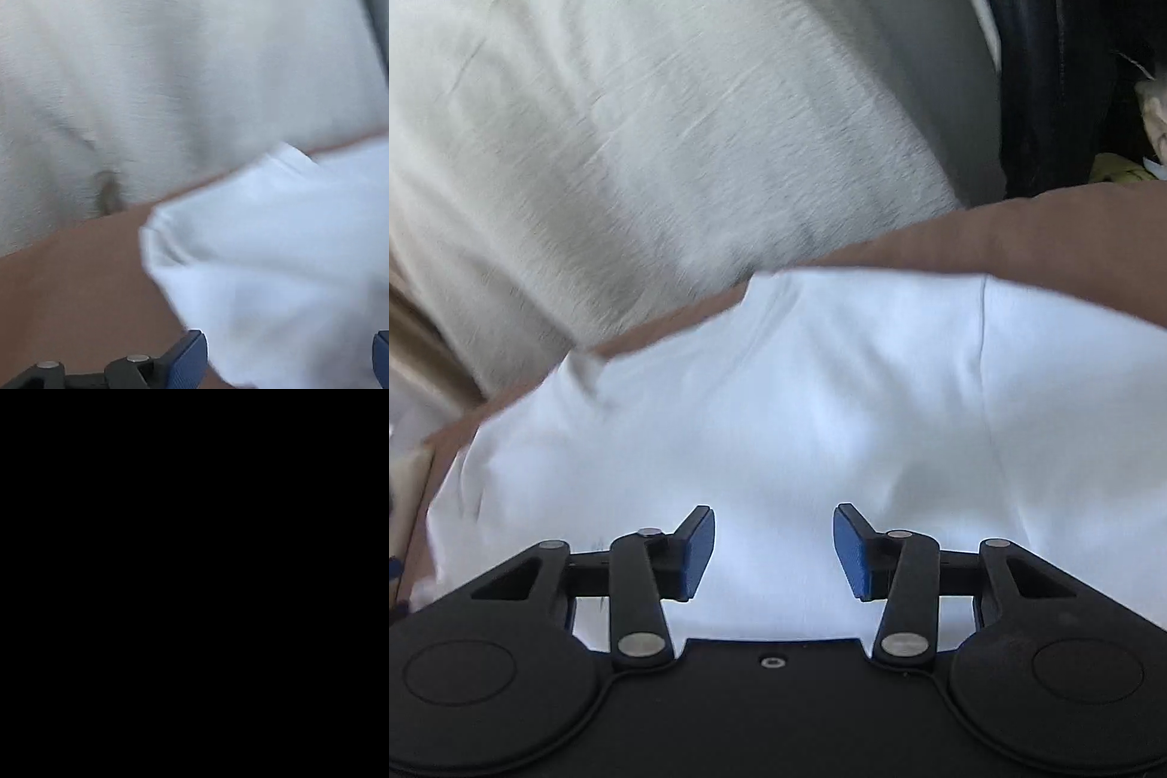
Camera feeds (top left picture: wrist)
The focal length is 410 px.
> Could you estimate how far the large cream cloth near (x=87, y=40) is from the camera? [cm]
48.7
> Camera-to-point at (x=26, y=23) range? [cm]
46.3
> I want to know how far the point at (x=349, y=0) is from the camera. [cm]
58.3
